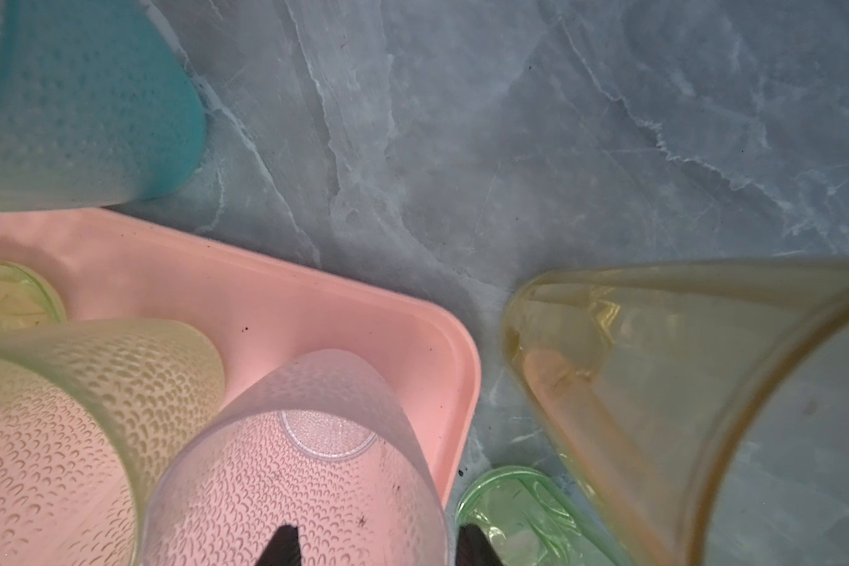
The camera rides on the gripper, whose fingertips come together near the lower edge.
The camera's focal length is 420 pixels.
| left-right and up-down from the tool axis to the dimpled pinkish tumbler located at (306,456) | 3.8 cm to the left, then 5.3 cm down |
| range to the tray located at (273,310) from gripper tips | 12.2 cm |
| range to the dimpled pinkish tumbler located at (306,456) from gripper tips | 10.4 cm |
